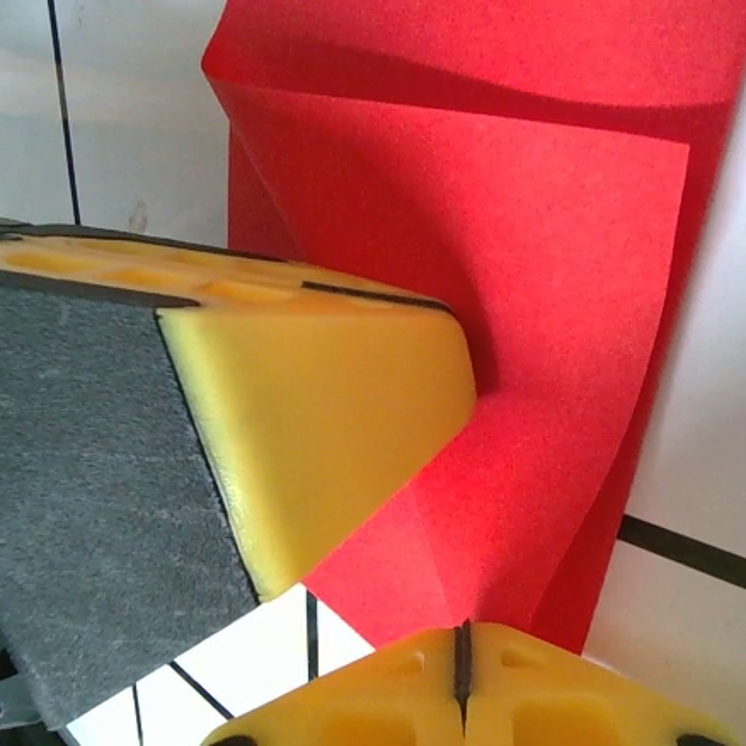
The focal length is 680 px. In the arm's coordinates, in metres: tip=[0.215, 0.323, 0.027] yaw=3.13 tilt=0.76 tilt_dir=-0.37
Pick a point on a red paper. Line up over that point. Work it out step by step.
Red paper: at (486, 157)
Spot straight below the gripper: (525, 623)
Error right in the picture ≈ -0.003 m
Error up in the picture ≈ 0.068 m
Picture right, in the arm's axes = (cos(yaw), sin(yaw)) = (cos(3.13), sin(3.13)) = (-1.000, 0.012)
Picture up, in the arm's axes = (-sin(yaw), cos(yaw)) = (-0.012, -1.000)
Move = error right × picture right + error up × picture up = -0.003 × (-1.000, 0.012) + 0.068 × (-0.012, -1.000) = (0.002, -0.068) m
New position = tip + move = (0.215, 0.323) + (0.002, -0.068) = (0.217, 0.255) m
Length of the move = √(0.002² + (-0.068)²) = 0.068 m
Lined up already (within 0.02 m)? 0.068 ≥ 0.02, so no
